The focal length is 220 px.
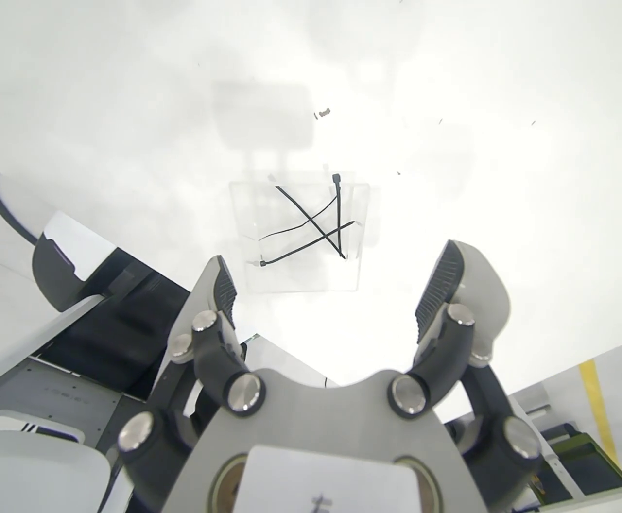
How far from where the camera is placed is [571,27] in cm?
14.5

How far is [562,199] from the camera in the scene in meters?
0.20

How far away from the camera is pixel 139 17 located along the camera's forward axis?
0.13m

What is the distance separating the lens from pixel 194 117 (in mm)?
156

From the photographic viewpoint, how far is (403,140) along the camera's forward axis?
172mm

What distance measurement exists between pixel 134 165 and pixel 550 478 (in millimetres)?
2861

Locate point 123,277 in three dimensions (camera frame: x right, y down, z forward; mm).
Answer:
(-519, 94, 546)

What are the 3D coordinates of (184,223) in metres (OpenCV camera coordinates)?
(-0.129, -0.015, 0.193)

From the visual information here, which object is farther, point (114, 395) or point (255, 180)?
point (114, 395)

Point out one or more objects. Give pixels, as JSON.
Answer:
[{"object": "clear shallow tray", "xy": [301, 283]}]

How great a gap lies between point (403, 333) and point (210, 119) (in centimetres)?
30.4

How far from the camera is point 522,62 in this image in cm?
15.3

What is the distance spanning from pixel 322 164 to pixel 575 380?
256.3 centimetres

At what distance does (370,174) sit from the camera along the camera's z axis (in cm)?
18.3

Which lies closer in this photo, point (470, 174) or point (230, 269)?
point (470, 174)

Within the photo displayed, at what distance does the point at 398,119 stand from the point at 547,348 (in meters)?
0.39

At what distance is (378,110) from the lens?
0.16 meters

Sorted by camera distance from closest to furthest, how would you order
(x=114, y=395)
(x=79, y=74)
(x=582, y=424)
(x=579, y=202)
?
(x=79, y=74) → (x=579, y=202) → (x=114, y=395) → (x=582, y=424)
